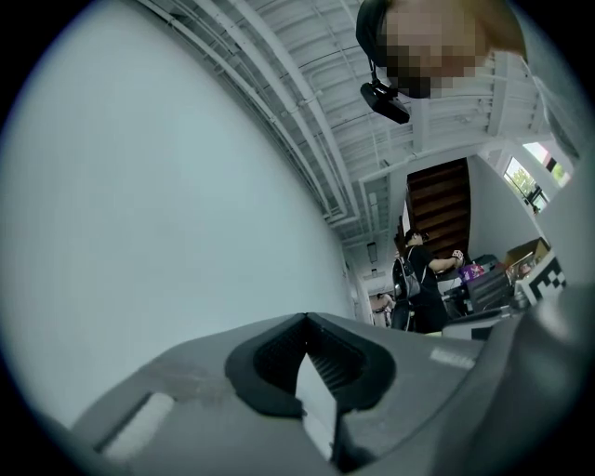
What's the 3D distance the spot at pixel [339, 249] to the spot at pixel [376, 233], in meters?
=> 0.964 m
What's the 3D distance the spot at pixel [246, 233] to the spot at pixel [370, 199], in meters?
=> 1.901 m
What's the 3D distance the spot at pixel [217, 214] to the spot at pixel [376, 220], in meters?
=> 2.537 m
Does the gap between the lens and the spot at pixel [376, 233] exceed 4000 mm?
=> no
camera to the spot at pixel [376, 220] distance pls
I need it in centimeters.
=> 233.8 cm
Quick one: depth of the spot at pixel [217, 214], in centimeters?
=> 43.1 cm
